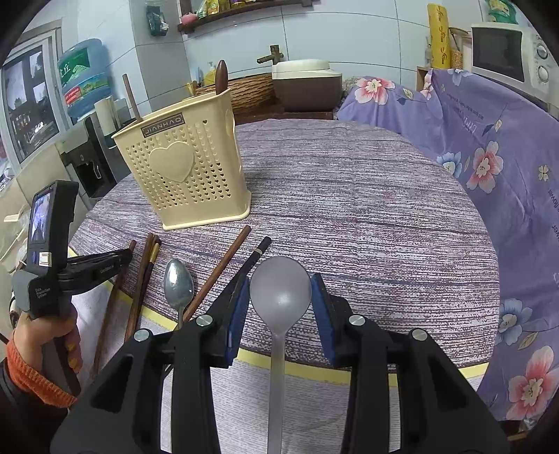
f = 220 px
Taking depth into account, the point at column 286, row 202 and the point at column 132, row 178 are 439 mm apart.
The camera sees the point at column 268, row 313 at a depth of 111 mm.
Along the camera's viewing axis, the point at column 119, row 167 is 789 mm out.
distance from the point at column 164, row 120 to the point at column 244, row 59 is roughly 1072 mm
The distance from the camera to the point at column 286, row 202 is 286 mm.
